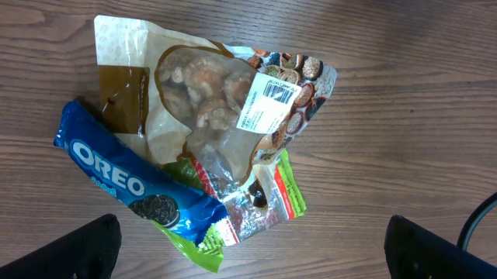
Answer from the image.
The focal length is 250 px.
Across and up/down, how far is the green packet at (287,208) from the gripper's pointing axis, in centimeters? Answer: right 4.5 centimeters; down 13.4 centimeters
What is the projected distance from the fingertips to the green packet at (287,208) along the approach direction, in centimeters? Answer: about 16.6 centimeters
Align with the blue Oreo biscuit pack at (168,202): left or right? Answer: left
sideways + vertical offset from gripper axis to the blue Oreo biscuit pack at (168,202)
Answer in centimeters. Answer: left 7.4 centimeters; down 7.9 centimeters
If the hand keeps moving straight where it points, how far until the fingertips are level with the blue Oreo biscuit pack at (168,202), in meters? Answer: about 0.110 meters
